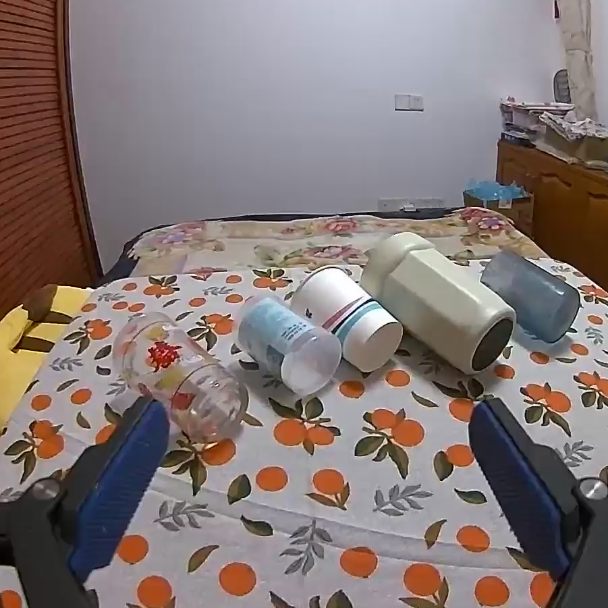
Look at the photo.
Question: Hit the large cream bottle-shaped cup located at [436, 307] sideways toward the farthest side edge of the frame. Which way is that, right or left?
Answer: left

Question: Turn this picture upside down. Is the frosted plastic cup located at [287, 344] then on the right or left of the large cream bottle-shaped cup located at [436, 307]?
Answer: right

